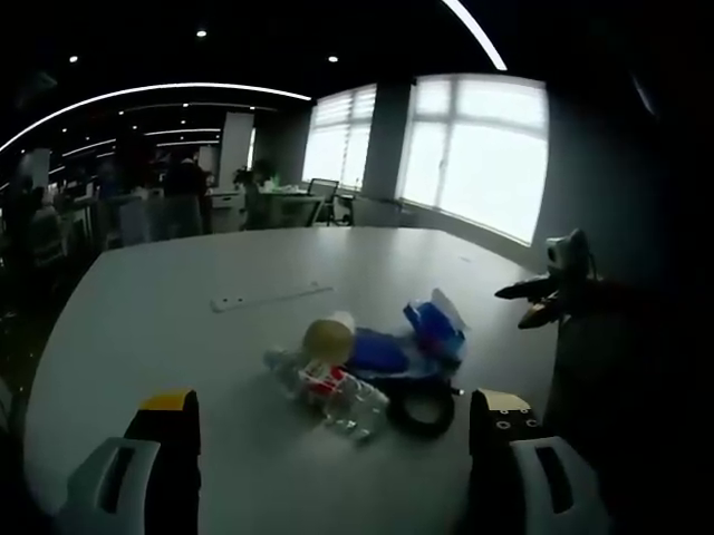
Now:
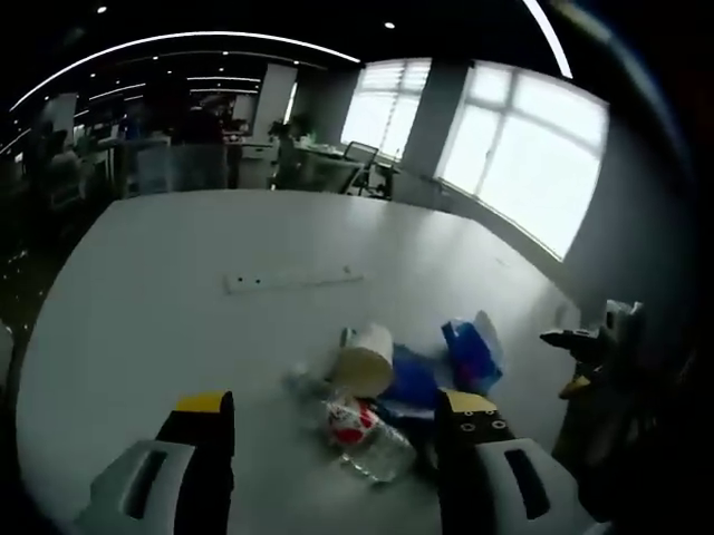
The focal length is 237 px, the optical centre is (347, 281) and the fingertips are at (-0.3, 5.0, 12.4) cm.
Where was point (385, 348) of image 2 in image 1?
[347, 323]
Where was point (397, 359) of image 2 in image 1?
[364, 337]
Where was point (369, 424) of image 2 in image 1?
[340, 377]
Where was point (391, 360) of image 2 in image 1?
[353, 331]
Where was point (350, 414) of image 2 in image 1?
[322, 371]
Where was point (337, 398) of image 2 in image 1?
[309, 364]
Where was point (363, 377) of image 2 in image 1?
[331, 350]
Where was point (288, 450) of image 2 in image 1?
[274, 417]
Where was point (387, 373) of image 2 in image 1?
[351, 337]
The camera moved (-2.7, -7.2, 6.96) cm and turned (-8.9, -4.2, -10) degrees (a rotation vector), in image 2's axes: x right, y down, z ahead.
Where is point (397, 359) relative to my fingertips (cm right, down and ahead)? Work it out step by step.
Match in image 1: (364, 337)
Lens distortion: small
With the camera's turn undone = (364, 337) rotated by (8.9, 4.2, 10) degrees = (374, 303)
Disparity in y = 303 − 359 = -56 px
Pixels from centre = 303 − 281 = 22 px
Depth = (focal length × move down − pixels from centre × move ahead) ÷ disparity = (237 × (-7.2) − 22 × 6.96) ÷ (-56) = (-1706.4 − 153.12) ÷ (-56) = -1859.52 ÷ (-56) = 33.2 cm
Right of the camera ≈ 7.5 cm
Down from the camera ≈ 11.5 cm
Offset = (right, down, depth) − fingertips = (7.5, 11.5, 33.2) − (-0.3, 5.0, 12.4) = (7.8, 6.5, 20.8) cm
Between the fingers? no
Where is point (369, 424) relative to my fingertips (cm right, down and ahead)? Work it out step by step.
Match in image 1: (340, 377)
Lens distortion: too large to triangulate
Depth ≈ 21.3 cm
Right of the camera ≈ 2.4 cm
Down from the camera ≈ 14.8 cm
Offset = (right, down, depth) − fingertips = (2.4, 14.8, 21.3) − (-0.3, 5.0, 12.4) = (2.7, 9.8, 8.9) cm
Between the fingers? no
